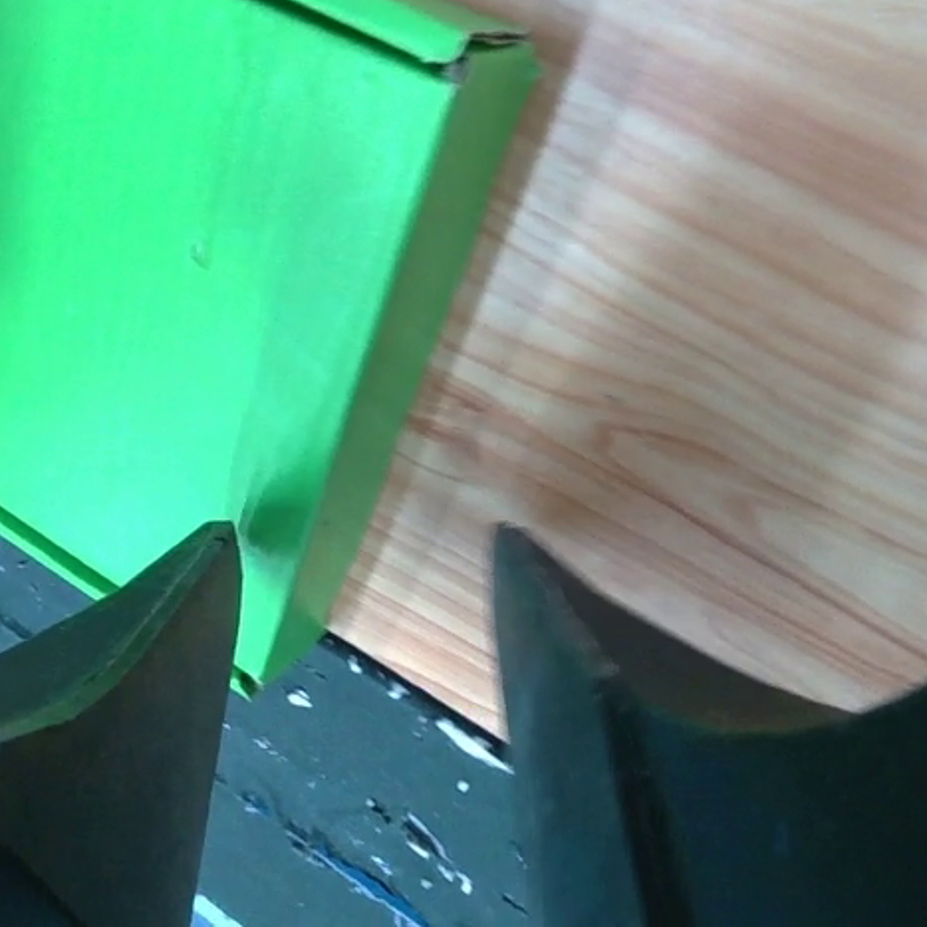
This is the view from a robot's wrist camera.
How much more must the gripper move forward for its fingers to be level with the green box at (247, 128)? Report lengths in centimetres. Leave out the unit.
3.0
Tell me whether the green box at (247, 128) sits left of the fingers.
yes
